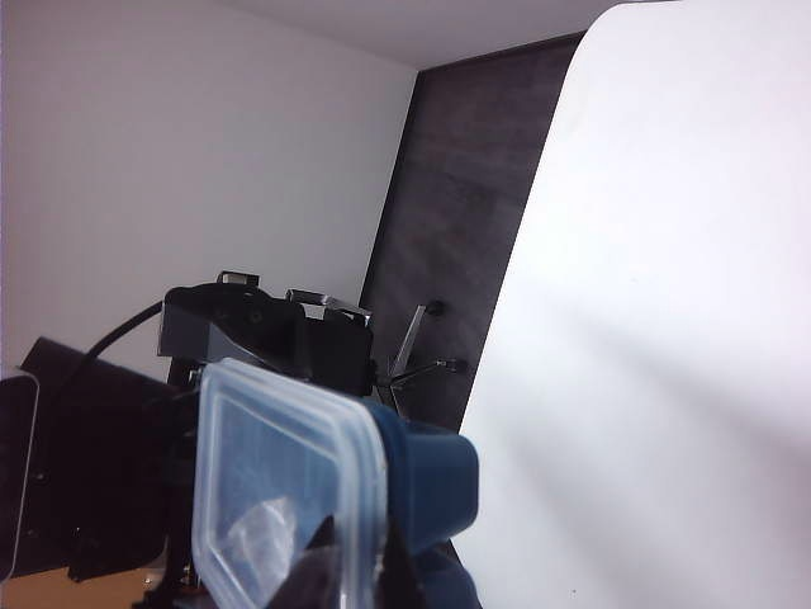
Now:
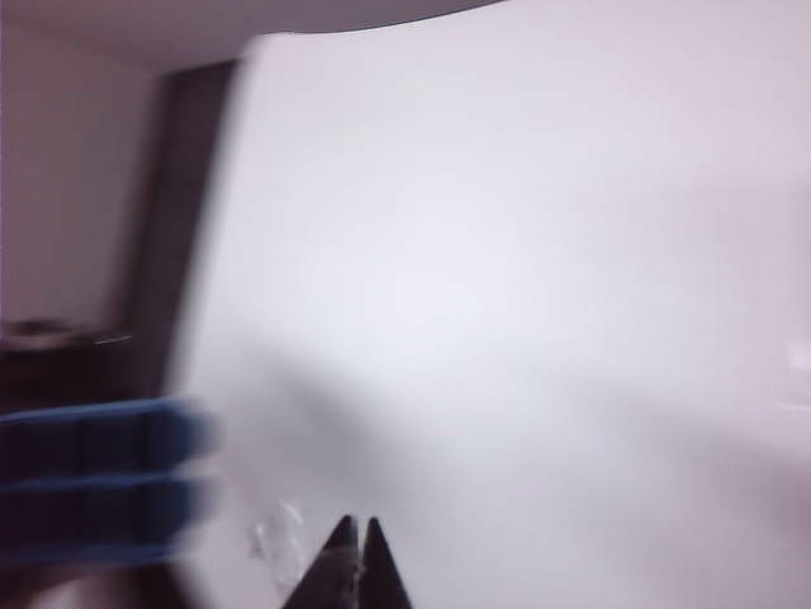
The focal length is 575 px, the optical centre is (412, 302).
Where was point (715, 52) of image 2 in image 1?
out of view
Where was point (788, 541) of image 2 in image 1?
out of view
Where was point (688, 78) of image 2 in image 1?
out of view
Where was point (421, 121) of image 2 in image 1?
out of view
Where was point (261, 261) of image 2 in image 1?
[595, 267]
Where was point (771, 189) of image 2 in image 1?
out of view
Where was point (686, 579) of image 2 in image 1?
out of view
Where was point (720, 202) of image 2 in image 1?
out of view
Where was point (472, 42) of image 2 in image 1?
out of view
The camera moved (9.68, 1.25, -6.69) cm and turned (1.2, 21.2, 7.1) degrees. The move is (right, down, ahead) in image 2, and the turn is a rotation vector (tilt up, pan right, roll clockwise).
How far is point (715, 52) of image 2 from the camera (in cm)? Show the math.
Match in image 1: out of view, so can't triangulate
Estimated depth: about 20.6 cm
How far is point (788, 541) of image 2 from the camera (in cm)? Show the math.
Match in image 1: out of view, so can't triangulate
Estimated depth: about 17.0 cm
